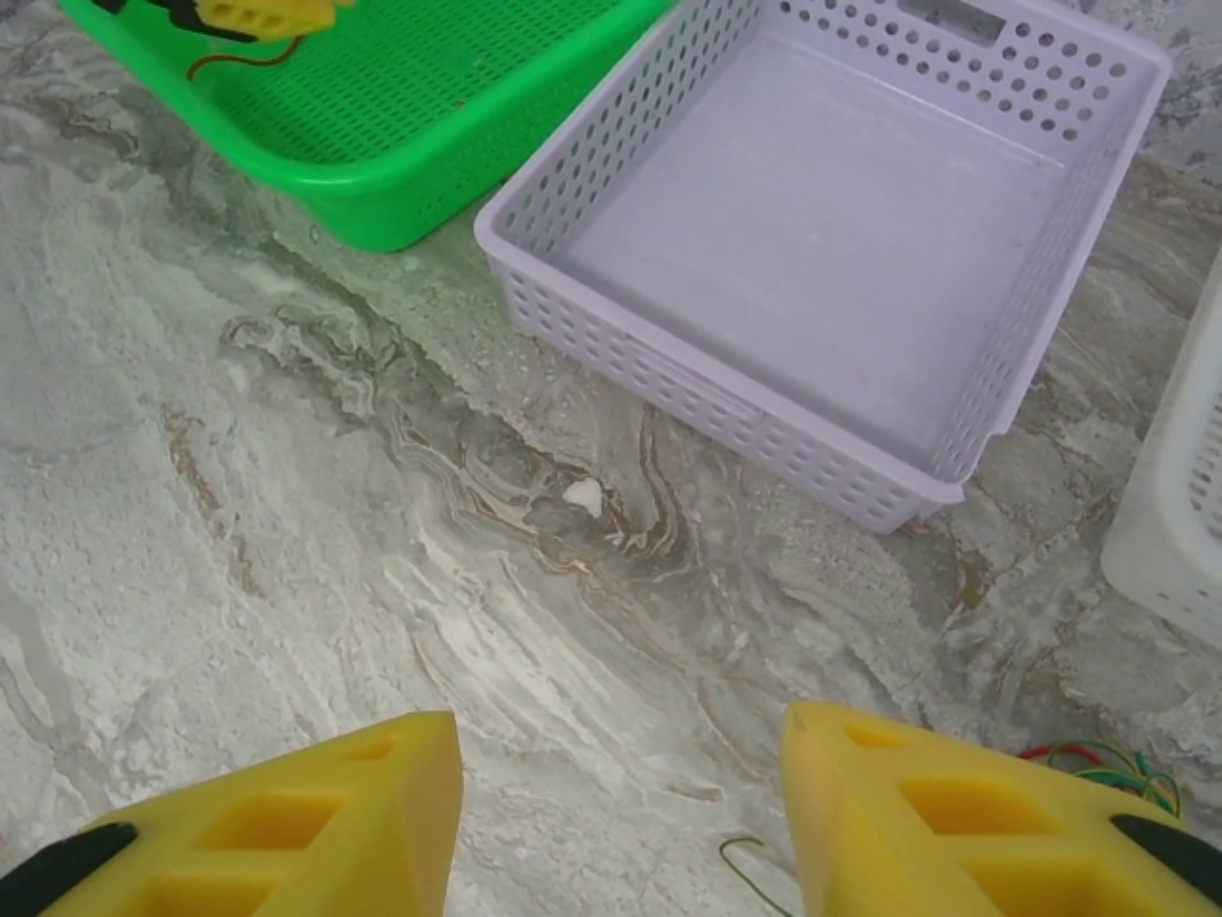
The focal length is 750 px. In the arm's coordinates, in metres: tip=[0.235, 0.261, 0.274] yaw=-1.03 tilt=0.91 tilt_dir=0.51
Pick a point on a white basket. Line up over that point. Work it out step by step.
White basket: at (1175, 516)
Where the gripper would land: (602, 809)
Gap right in the image ~ 0.214 m
Gap up in the image ~ 0.093 m
Image right, in the arm's axes = (cos(yaw), sin(yaw)) = (cos(-1.03), sin(-1.03)) = (0.515, -0.857)
Image up, in the arm's axes = (-sin(yaw), cos(yaw)) = (0.857, 0.515)
Move = gap right * image right + gap up * image up = 0.214 * (0.515, -0.857) + 0.093 * (0.857, 0.515) = (0.190, -0.136) m
Target = tip + move = (0.235, 0.261) + (0.190, -0.136) = (0.425, 0.125) m
Distance to move = sqrt(0.190**2 + (-0.136)**2) = 0.234 m
Lined up before moving (within 0.02 m)? 0.234 >= 0.02, so no
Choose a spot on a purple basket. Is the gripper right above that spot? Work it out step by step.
Purple basket: at (650, 354)
Where the gripper would land: (602, 809)
Gap right in the image ~ 0.022 m
Gap up in the image ~ 0.184 m
Image right, in the arm's axes = (cos(yaw), sin(yaw)) = (cos(-1.03), sin(-1.03)) = (0.515, -0.857)
Image up, in the arm's axes = (-sin(yaw), cos(yaw)) = (0.857, 0.515)
Move = gap right * image right + gap up * image up = 0.022 * (0.515, -0.857) + 0.184 * (0.857, 0.515) = (0.169, 0.076) m
Target = tip + move = (0.235, 0.261) + (0.169, 0.076) = (0.404, 0.337) m
Distance to move = sqrt(0.169**2 + 0.076**2) = 0.185 m
Lined up (within 0.02 m)? 0.185 >= 0.02, so no
